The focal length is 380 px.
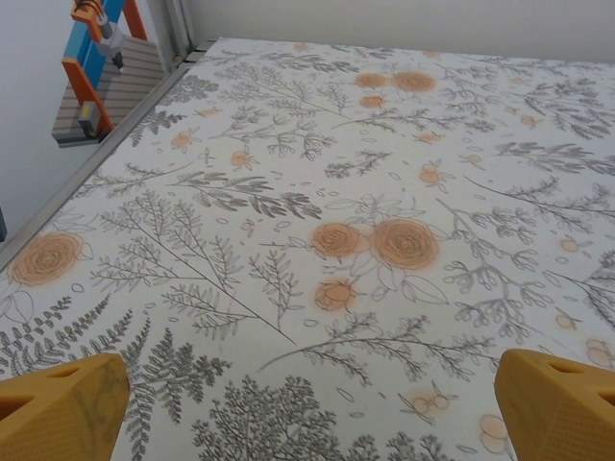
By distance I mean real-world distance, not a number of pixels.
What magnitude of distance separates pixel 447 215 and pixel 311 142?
119mm

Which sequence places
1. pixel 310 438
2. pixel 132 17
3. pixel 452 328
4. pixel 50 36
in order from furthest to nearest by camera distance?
1. pixel 132 17
2. pixel 50 36
3. pixel 452 328
4. pixel 310 438

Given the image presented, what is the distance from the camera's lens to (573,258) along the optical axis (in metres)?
0.216

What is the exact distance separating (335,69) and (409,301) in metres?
0.269

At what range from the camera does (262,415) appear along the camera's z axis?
166 mm

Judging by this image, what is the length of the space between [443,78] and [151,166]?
0.279 meters

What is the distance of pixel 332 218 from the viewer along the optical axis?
244mm

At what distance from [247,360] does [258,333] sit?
15 millimetres

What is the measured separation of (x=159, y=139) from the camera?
12.22 inches

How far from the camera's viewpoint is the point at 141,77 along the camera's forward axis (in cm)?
44.2

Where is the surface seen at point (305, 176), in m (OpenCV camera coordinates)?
(0.001, -0.039, 0.273)

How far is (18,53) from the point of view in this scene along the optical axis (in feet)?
0.973

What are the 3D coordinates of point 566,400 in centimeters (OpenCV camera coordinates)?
(4.7, 3.0, 6.7)

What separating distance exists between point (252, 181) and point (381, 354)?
14.9cm

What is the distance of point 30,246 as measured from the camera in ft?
0.781

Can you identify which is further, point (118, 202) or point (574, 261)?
point (118, 202)

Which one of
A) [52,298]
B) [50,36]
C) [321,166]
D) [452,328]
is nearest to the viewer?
[452,328]

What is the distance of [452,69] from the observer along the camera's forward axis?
37.3cm

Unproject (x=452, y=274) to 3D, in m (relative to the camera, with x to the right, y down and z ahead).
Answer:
(0.084, 0.025, 0.213)

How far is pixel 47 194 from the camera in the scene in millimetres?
341

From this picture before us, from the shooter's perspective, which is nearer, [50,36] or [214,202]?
[214,202]

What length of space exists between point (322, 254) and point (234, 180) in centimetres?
9.2

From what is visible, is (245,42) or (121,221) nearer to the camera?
(121,221)
